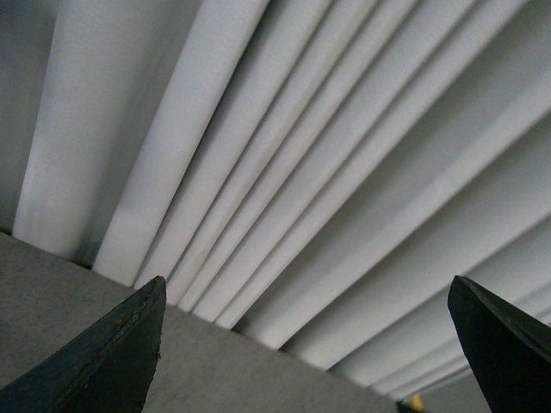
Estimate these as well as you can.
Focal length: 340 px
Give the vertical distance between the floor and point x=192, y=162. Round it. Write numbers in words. Nine inches.
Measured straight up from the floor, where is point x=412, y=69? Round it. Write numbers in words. Sixteen inches.
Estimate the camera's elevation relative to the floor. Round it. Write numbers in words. Sixteen inches.
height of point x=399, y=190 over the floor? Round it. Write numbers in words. Twelve inches.
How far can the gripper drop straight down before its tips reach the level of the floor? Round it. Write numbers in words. Fourteen inches.
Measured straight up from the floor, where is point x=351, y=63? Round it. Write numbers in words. Fifteen inches.
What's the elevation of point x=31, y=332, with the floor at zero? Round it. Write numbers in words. Zero inches.
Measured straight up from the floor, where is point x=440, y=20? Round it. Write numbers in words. Seventeen inches.
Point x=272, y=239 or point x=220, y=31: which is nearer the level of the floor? Point x=272, y=239.
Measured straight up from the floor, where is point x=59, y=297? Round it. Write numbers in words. Zero inches.
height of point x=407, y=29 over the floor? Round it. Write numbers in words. Seventeen inches.
